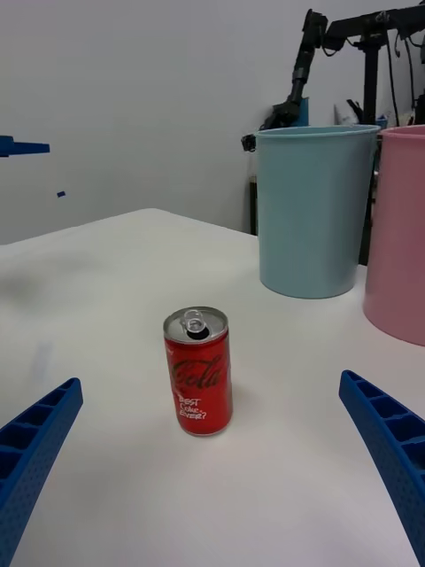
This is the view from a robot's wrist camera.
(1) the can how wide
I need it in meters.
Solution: 0.050 metres
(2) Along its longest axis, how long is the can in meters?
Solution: 0.110 metres
